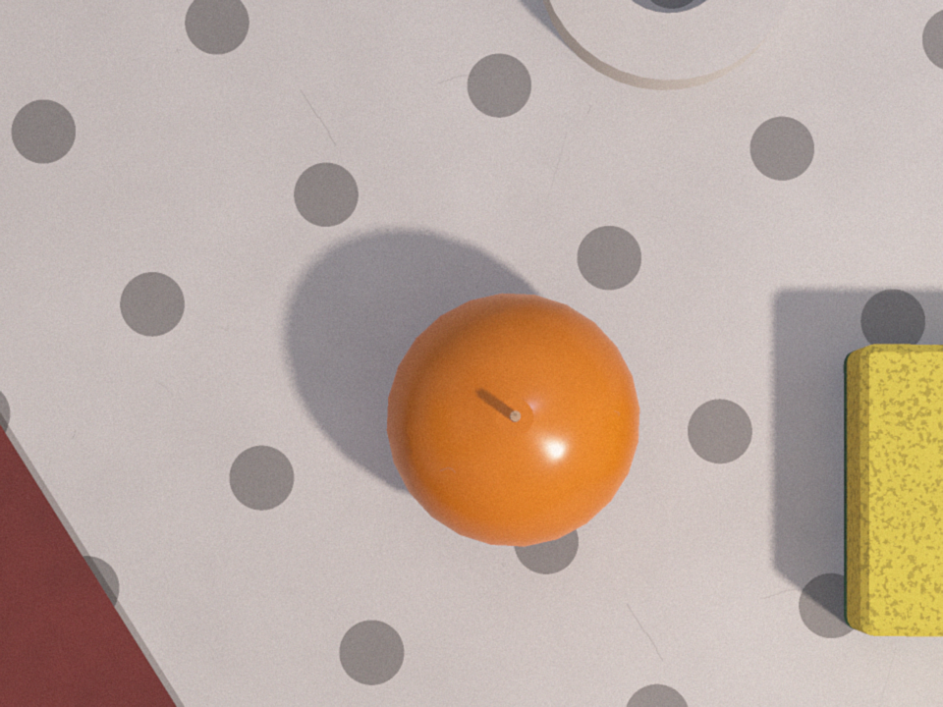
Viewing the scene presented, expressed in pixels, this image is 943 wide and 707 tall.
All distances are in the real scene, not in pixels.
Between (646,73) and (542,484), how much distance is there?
0.375 ft

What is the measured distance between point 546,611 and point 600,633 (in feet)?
0.050

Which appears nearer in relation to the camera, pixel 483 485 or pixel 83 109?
pixel 483 485

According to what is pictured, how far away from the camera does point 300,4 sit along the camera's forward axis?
73.9 cm

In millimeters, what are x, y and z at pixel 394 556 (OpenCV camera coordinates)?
(-20, 53, 732)

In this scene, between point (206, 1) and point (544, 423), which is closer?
point (544, 423)

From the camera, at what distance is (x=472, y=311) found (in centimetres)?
69.2

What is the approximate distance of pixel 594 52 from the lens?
71.9cm

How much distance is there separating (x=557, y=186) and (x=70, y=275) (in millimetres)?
130

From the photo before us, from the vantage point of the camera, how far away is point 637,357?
73.5 cm

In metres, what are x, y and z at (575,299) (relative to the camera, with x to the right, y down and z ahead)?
(0.027, -0.014, 0.735)

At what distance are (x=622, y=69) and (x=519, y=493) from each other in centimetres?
11.7

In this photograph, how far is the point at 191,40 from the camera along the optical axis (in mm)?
739

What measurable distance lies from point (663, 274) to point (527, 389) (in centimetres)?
7.6

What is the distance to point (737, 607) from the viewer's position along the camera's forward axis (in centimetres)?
73.2

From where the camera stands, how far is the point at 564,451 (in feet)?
2.223

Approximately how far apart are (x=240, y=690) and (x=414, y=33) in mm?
178

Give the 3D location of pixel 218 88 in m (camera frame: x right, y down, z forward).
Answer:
(-0.066, -0.069, 0.738)

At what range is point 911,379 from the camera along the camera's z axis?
27.55 inches

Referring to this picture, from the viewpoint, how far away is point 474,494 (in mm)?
681
